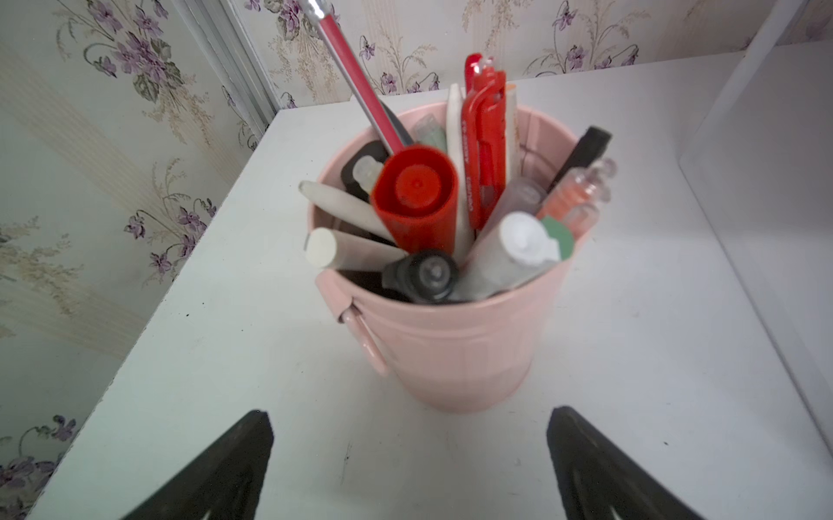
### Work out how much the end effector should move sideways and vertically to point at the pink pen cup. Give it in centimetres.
1.4 right and 2.2 up

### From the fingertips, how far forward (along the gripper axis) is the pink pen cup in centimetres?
0.6

